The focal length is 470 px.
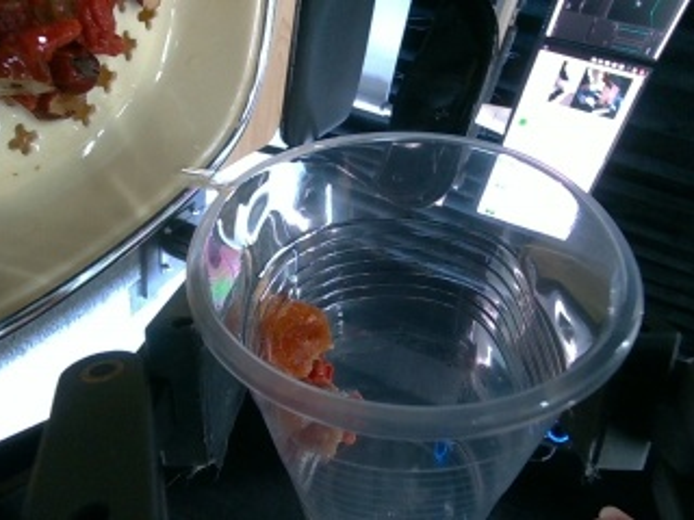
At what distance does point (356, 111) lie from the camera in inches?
75.41

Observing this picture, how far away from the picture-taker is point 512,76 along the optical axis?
70.94 inches

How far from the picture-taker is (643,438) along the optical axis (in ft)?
0.241

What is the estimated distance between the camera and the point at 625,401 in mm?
73

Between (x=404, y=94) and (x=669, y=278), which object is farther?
(x=669, y=278)

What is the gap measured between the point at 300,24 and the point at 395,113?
256 mm

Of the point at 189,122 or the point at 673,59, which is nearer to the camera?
the point at 189,122

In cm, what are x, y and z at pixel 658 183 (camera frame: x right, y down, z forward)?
(135.0, -33.5, 205.9)

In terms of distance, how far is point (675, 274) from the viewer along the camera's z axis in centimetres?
224.6

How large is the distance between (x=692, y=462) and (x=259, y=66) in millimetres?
142

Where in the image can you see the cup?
(484,358)

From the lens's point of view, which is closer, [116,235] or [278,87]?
[116,235]

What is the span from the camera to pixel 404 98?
967 mm

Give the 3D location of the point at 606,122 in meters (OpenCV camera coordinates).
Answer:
(0.948, -0.504, 1.733)

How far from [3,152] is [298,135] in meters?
0.957

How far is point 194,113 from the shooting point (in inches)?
5.59

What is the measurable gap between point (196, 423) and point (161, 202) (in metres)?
0.075

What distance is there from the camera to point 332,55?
1.042 m
